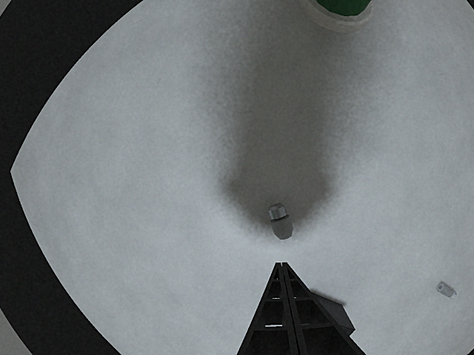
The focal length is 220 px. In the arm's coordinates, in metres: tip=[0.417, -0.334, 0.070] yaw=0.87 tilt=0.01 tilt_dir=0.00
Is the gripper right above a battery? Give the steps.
Battery: at (446, 291)
Going straight down, the gripper lands at: (276, 235)
Gap right in the image ≈ 0.257 m
Gap up in the image ≈ -0.113 m
Image right, in the arm's axes = (cos(yaw), sin(yaw)) = (cos(0.87), sin(0.87)) = (0.645, 0.764)
Image up, in the arm's axes = (-sin(yaw), cos(yaw)) = (-0.764, 0.645)
Move = gap right × image right + gap up × image up = 0.257 × (0.645, 0.764) + (-0.113) × (-0.764, 0.645) = (0.252, 0.123) m
Goal = tip + move = (0.417, -0.334) + (0.252, 0.123) = (0.669, -0.211) m
Length of the move = √(0.252² + 0.123²) = 0.280 m
Lined up (within 0.02 m)? 0.280 ≥ 0.02, so no
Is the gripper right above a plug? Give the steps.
Plug: at (280, 221)
Going straight down, the gripper lands at: (276, 235)
Gap right in the image ≈ 0.003 m
Gap up in the image ≈ 0.015 m
Image right, in the arm's axes = (cos(yaw), sin(yaw)) = (cos(0.87), sin(0.87)) = (0.645, 0.764)
Image up, in the arm's axes = (-sin(yaw), cos(yaw)) = (-0.764, 0.645)
Move = gap right × image right + gap up × image up = 0.003 × (0.645, 0.764) + 0.015 × (-0.764, 0.645) = (-0.010, 0.012) m
Goal = tip + move = (0.417, -0.334) + (-0.010, 0.012) = (0.407, -0.322) m
Length of the move = √((-0.010)² + 0.012²) = 0.016 m
Lined up (within 0.02 m)? 0.016 < 0.02, so yes
